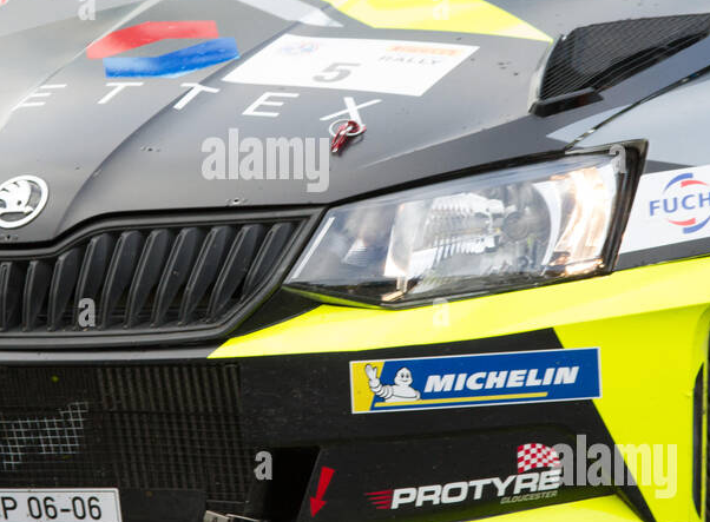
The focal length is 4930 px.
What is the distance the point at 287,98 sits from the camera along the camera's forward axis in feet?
27.7

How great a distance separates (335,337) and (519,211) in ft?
1.38

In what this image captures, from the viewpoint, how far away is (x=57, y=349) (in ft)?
26.1

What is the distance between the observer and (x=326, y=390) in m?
7.80

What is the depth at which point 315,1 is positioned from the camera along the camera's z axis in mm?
9597

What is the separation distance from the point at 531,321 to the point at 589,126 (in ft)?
1.74

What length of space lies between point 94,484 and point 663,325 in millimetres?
980

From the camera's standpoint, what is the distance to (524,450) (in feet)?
26.1

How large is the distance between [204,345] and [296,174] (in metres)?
0.38

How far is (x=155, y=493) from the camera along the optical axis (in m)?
8.07

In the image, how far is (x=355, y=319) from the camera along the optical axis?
309 inches

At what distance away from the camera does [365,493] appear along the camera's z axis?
7962mm

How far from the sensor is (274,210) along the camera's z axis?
7.93 metres

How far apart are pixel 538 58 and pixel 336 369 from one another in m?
1.08

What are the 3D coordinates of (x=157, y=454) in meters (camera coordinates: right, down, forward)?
(-0.32, 0.31, 8.02)

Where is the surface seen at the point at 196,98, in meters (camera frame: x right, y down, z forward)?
(-0.28, -0.28, 8.54)

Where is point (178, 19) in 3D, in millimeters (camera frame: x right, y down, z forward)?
(-339, -465, 9476)

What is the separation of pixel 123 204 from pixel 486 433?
71 centimetres
